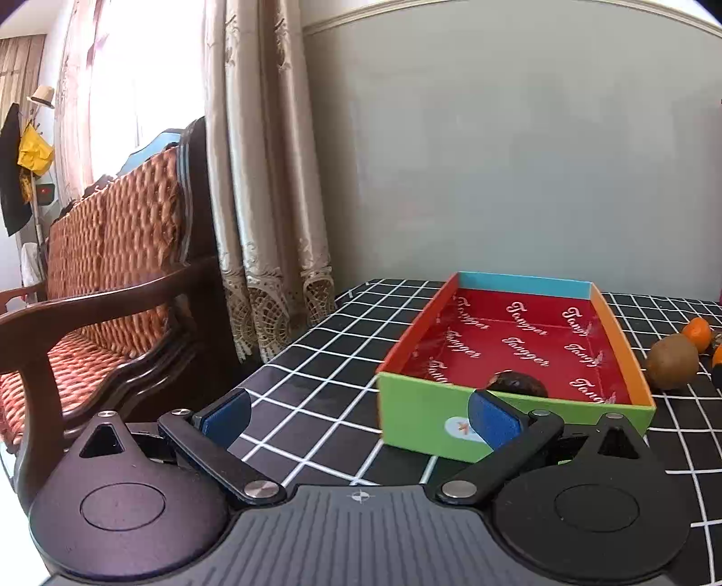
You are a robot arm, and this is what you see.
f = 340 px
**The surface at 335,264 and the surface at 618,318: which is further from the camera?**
Of the surface at 335,264 and the surface at 618,318, the one farther from the camera is the surface at 335,264.

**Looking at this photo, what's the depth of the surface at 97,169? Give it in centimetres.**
The range from the camera to the surface at 97,169 is 121.6 centimeters.

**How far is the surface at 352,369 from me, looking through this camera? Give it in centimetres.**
The photo places the surface at 352,369 at a depth of 32.3 centimeters.

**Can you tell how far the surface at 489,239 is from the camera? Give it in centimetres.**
By my estimate, the surface at 489,239 is 54.7 centimeters from the camera.

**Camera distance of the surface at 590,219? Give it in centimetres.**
The surface at 590,219 is at a depth of 45.4 centimeters.

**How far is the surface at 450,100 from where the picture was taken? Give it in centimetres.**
The camera sees the surface at 450,100 at a depth of 48.9 centimeters.

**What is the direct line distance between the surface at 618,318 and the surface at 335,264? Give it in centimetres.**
Between the surface at 618,318 and the surface at 335,264, the distance is 53.8 centimeters.

